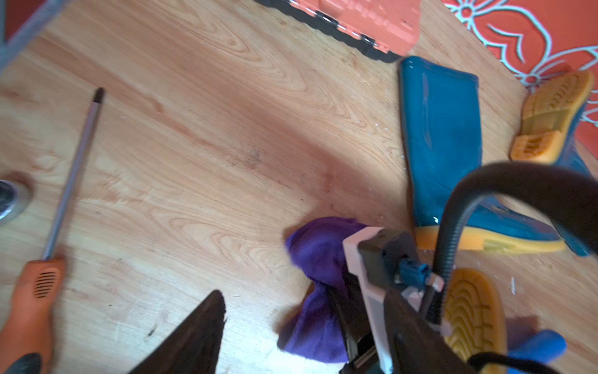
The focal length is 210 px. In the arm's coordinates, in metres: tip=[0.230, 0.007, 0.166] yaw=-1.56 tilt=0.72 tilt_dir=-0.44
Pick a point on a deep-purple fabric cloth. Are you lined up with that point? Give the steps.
Deep-purple fabric cloth: at (310, 337)
Spot straight below the gripper: (254, 251)
Offset right in the image ~ 0.061 m
Offset up in the image ~ -0.089 m
Image right, in the arm's axes = (cos(yaw), sin(yaw)) = (cos(-1.56), sin(-1.56)) = (0.011, -1.000)
Image up, in the arm's axes = (-sin(yaw), cos(yaw)) = (1.000, 0.011)
Move = offset right * image right + offset up * image up = 0.061 * (0.011, -1.000) + (-0.089) * (1.000, 0.011) = (-0.088, -0.062) m
Target = tip + move = (0.230, 0.007) + (-0.088, -0.062) = (0.142, -0.055) m
Length of the move = sqrt((-0.088)**2 + (-0.062)**2) = 0.108 m
Lined up (within 0.02 m)? 0.108 >= 0.02, so no
